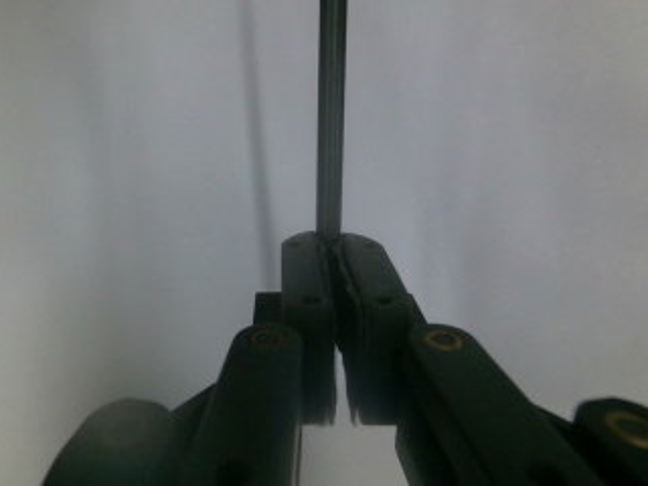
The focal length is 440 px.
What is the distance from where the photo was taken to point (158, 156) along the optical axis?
0.19 metres

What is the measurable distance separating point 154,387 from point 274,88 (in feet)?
0.46

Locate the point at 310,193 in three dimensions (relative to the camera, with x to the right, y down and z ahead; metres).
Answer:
(-0.006, -0.021, 0.189)

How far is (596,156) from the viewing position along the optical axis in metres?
0.20

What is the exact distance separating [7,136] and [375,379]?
19.7cm

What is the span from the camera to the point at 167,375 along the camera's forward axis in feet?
0.59

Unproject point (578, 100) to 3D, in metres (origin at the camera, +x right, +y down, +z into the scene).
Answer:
(0.109, -0.062, 0.198)

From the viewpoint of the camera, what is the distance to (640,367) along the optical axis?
0.19 metres

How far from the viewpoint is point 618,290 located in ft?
0.63

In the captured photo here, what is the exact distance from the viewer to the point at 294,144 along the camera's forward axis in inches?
7.51

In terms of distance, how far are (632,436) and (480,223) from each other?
143 millimetres

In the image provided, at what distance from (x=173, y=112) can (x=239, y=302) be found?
89 millimetres

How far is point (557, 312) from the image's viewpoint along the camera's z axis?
19.0cm

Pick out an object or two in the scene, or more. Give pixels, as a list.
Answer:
- stick (329, 122)

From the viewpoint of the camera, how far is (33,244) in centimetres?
18.1
